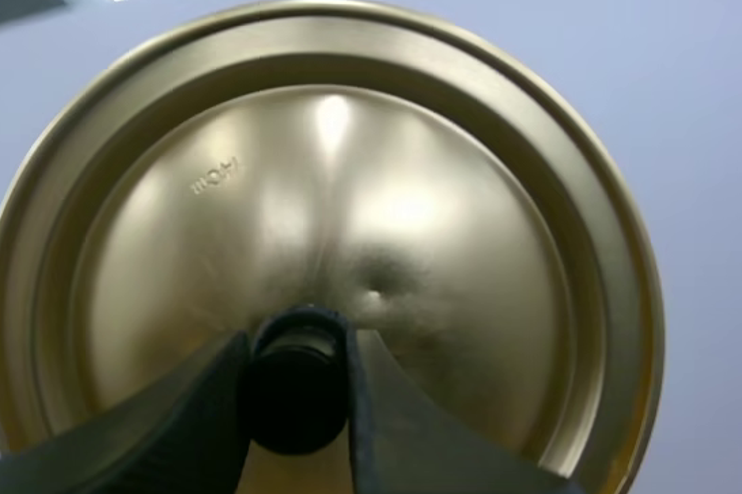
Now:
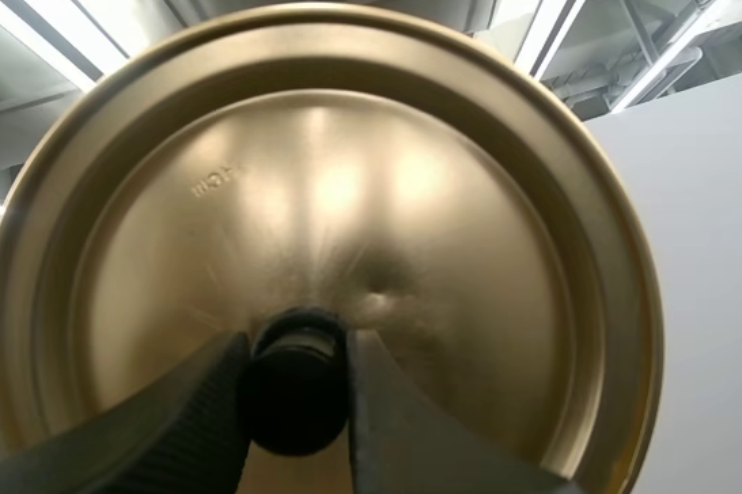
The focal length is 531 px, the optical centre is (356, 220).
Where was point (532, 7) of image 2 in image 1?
out of view
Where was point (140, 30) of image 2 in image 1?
out of view
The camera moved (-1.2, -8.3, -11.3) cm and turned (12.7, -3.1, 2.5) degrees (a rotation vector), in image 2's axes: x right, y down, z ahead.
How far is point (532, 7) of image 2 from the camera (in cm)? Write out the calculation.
Same point in image 1: out of view, so can't triangulate
Depth by eye ≈ 267.4 cm
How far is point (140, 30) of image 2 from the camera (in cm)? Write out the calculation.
Same point in image 1: out of view, so can't triangulate
Depth by eye ≈ 219.8 cm
